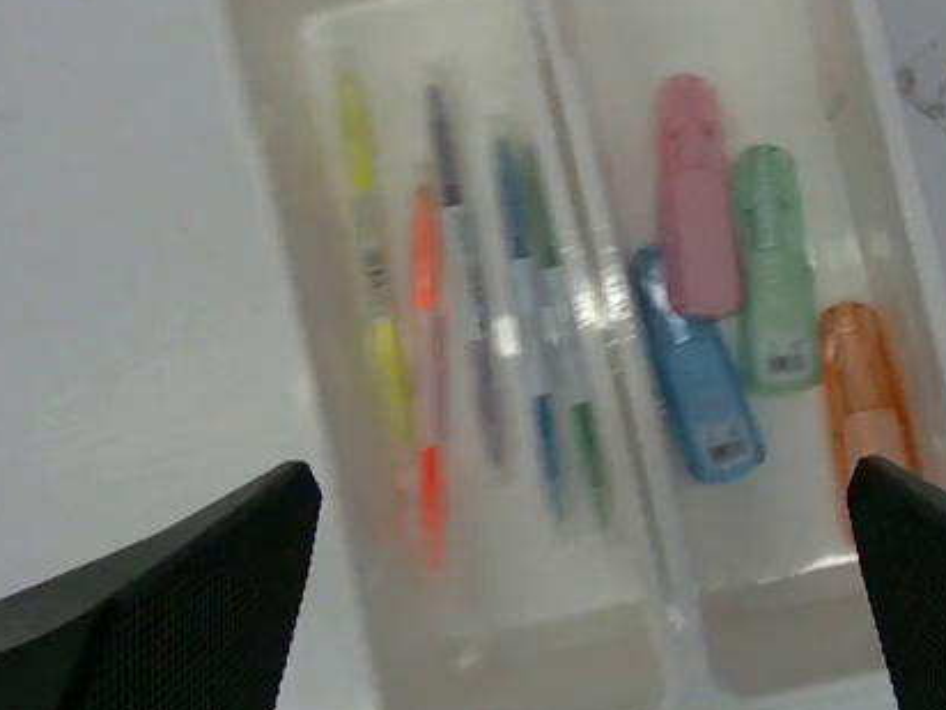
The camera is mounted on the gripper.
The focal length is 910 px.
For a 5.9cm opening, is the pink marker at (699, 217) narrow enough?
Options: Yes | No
Yes
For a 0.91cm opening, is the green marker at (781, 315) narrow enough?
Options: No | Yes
No
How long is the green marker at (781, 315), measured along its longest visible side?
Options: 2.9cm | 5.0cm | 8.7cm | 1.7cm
8.7cm
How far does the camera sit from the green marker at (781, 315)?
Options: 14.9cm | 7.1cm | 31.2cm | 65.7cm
31.2cm
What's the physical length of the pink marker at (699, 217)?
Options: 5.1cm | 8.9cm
8.9cm
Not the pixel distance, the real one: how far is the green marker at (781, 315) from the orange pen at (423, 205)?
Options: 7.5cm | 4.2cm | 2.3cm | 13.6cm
13.6cm
